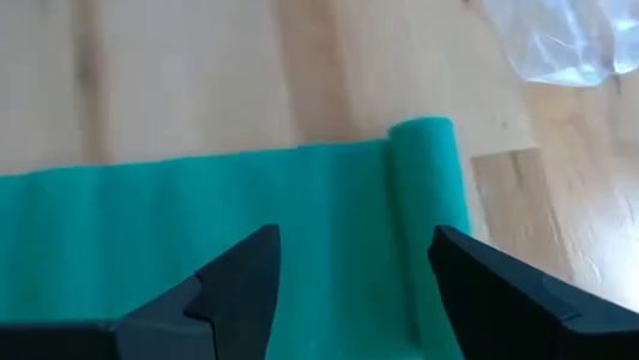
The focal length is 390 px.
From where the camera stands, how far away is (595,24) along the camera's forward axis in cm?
22.9

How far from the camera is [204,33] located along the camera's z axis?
175mm

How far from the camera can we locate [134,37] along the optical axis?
6.62 inches

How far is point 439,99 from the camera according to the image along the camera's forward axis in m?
0.195

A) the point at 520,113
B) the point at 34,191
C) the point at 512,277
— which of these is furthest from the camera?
the point at 520,113

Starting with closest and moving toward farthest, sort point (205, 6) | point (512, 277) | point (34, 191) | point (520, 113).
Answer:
1. point (512, 277)
2. point (34, 191)
3. point (205, 6)
4. point (520, 113)

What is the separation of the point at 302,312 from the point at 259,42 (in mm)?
122

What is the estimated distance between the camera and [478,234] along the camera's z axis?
0.610 feet

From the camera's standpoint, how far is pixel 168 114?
165mm

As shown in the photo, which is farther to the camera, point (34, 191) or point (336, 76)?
point (336, 76)

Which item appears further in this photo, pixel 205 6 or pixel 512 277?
pixel 205 6

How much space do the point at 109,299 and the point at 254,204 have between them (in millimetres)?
64

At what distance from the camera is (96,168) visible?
0.153 metres

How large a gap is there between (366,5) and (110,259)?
16.5 cm

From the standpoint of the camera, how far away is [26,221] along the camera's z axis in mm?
143

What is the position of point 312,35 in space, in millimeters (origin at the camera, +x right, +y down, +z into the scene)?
(-3, -70, 187)

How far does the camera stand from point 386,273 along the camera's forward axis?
0.557 ft

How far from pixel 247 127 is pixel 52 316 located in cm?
10.1

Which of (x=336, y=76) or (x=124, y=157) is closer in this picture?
(x=124, y=157)

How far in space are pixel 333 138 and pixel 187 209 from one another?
0.071 meters

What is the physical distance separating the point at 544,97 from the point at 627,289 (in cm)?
10.9

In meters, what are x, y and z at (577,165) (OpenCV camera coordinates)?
(0.140, -0.008, 0.207)

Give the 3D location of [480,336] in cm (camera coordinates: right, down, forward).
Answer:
(3.4, 3.3, 8.1)
